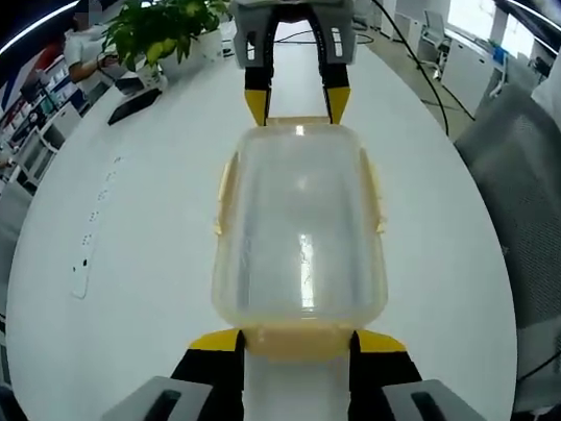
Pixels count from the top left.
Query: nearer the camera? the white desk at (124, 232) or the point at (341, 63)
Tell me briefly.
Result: Looks like the point at (341, 63).
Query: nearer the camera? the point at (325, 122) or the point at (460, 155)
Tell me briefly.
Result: Looks like the point at (325, 122).
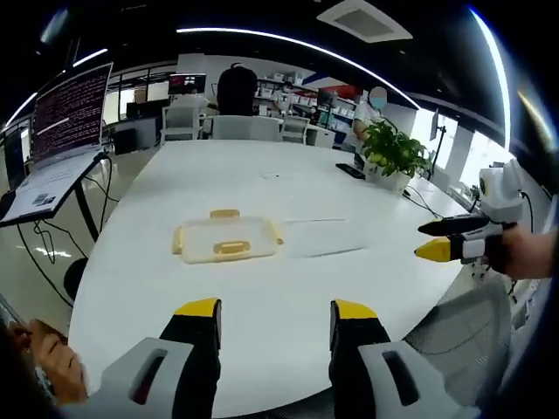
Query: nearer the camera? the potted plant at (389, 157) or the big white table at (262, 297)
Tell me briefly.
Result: Looks like the big white table.
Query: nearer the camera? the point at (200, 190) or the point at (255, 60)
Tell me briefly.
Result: Looks like the point at (200, 190).
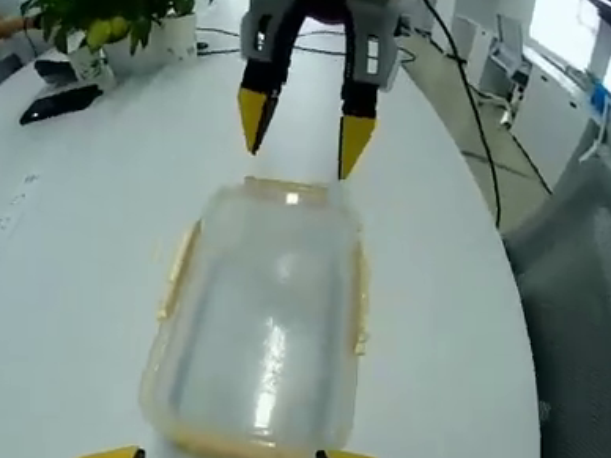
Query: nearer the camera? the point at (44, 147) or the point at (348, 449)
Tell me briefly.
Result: Looks like the point at (348, 449).
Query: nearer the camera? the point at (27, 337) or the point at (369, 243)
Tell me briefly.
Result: Looks like the point at (27, 337).
